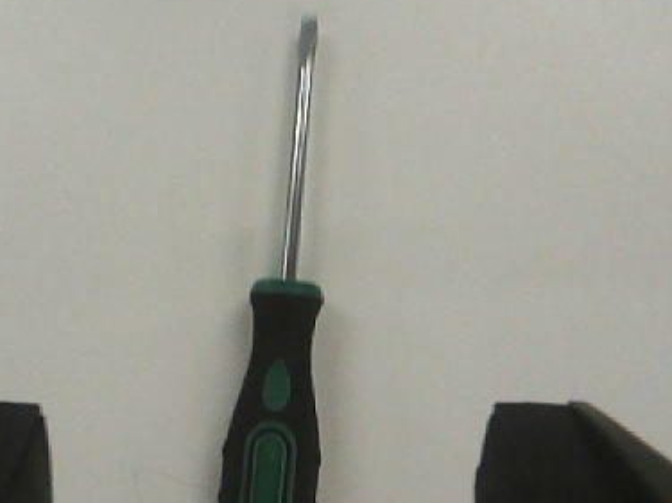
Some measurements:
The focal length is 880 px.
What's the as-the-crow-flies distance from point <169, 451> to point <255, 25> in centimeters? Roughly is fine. About 15cm apart.
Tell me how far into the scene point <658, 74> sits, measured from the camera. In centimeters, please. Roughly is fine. The depth is 33cm.
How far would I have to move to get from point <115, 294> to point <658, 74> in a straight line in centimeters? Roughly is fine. Close to 21cm.
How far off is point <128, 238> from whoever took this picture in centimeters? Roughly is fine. About 30cm.
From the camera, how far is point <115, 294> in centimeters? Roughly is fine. Looks like 30cm.
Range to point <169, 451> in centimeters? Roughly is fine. The camera is 29cm from point <169, 451>.
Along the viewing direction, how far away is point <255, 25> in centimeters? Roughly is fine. Somewhere near 32cm.
